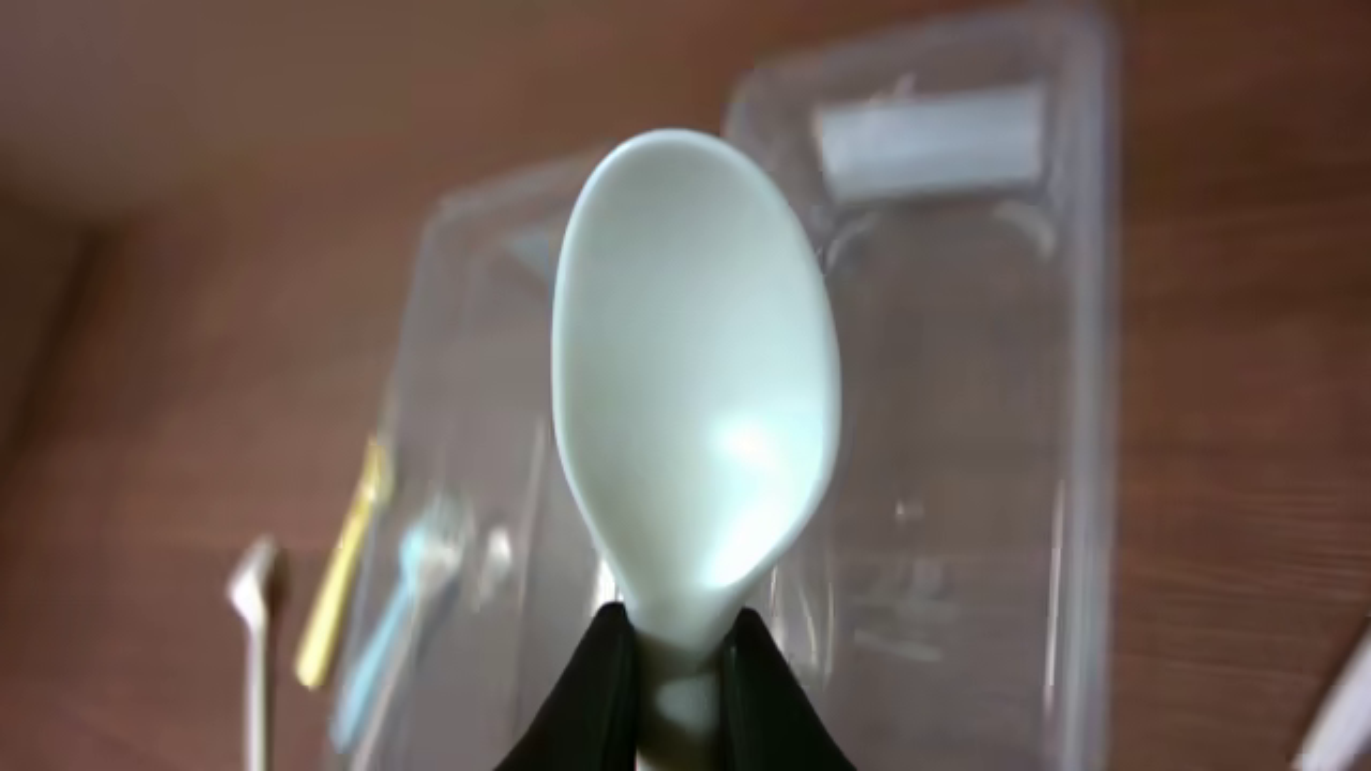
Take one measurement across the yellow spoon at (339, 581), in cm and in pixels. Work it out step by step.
Actual size ≈ 15.0 cm
Edge pixels: (305, 684), (384, 453)
Apparent size = √((384 − 305)² + (684 − 453)²) = 244 px
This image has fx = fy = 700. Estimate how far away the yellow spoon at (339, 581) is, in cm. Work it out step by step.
Distance = focal length × actual size / apparent size = 700 × 15.0 / 244 = 43.0 cm
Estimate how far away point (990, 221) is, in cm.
31.8
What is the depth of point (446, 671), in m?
0.39
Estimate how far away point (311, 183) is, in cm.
62.2
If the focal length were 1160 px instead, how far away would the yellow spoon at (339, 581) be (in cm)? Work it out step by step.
Distance = focal length × actual size / apparent size = 1160 × 15.0 / 244 = 71.3 cm
